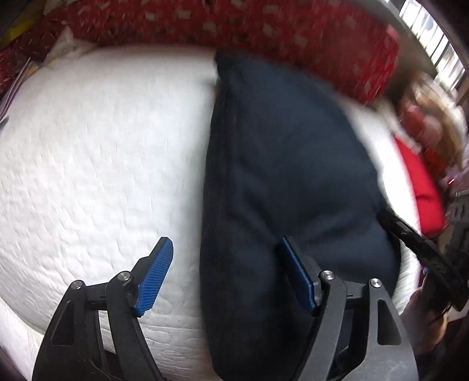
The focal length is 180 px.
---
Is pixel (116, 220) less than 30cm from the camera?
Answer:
yes
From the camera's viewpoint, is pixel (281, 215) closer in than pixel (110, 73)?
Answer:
yes
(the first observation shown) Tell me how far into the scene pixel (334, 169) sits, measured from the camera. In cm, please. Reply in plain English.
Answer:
The z-distance from the camera to pixel (334, 169) is 14.8cm.
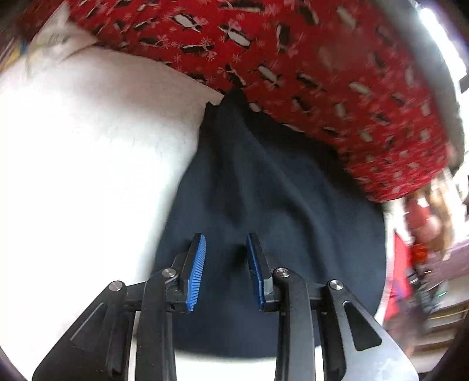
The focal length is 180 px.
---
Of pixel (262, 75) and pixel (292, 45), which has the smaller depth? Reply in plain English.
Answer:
Looking at pixel (262, 75) and pixel (292, 45), what sits nearer the lens is pixel (292, 45).
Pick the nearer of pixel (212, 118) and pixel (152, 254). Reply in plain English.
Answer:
Of pixel (212, 118) and pixel (152, 254), the one in front from the camera's view is pixel (152, 254).
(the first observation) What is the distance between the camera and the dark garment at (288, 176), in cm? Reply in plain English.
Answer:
Seen from the camera, the dark garment at (288, 176) lies at a depth of 13.6cm.
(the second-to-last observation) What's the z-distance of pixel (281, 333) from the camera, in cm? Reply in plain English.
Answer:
The camera sees pixel (281, 333) at a depth of 8.7cm.
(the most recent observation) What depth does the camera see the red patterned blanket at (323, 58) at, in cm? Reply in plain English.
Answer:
Along the camera's viewing axis, the red patterned blanket at (323, 58) is 18.5cm out.
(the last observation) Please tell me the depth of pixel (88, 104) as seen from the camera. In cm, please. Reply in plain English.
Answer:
The camera sees pixel (88, 104) at a depth of 18.2cm.
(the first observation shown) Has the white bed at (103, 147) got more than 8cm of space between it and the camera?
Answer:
yes
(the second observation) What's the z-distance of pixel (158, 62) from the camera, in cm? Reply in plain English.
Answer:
The distance from the camera to pixel (158, 62) is 25.6cm.
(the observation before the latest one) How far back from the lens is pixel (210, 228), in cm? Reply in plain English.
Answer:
The z-distance from the camera to pixel (210, 228) is 11.7cm.
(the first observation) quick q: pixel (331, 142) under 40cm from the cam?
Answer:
yes
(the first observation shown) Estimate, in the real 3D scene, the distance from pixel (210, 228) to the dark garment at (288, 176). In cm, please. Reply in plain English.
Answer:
The vector from pixel (210, 228) to the dark garment at (288, 176) has a length of 7.1cm.
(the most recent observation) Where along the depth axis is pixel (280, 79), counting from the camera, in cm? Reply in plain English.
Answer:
In camera coordinates, pixel (280, 79) has a depth of 24.1cm.
